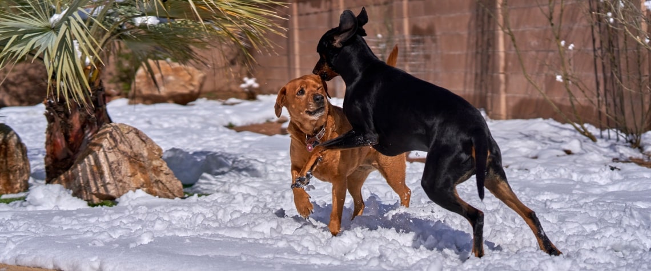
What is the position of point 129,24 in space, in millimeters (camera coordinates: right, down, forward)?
(-1907, -1086, 6914)

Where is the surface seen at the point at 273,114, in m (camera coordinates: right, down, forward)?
(-0.92, -0.37, 12.69)

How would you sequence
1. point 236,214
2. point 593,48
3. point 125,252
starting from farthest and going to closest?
point 593,48 > point 236,214 > point 125,252

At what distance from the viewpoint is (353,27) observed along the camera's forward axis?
447 cm

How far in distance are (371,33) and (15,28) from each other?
784 centimetres

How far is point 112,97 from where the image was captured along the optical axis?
14.7 m

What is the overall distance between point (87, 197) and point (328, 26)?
810 centimetres

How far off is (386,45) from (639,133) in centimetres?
512

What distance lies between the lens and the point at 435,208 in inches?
214

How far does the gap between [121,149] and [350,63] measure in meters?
2.94

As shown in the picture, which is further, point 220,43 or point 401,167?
point 220,43

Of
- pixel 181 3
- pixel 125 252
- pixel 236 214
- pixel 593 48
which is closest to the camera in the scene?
pixel 125 252

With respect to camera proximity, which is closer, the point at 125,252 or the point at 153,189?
the point at 125,252

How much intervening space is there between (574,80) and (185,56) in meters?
4.93

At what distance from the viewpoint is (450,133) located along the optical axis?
3914 millimetres

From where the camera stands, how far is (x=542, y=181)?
6992 millimetres

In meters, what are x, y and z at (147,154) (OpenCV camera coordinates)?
(-1.67, 0.18, 6.66)

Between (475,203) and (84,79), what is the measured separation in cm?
327

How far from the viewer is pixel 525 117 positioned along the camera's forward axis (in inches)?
393

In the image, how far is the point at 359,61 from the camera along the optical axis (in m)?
4.52

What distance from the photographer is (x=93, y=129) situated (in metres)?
6.82

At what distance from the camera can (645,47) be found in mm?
6852

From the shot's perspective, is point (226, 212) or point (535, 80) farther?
point (535, 80)
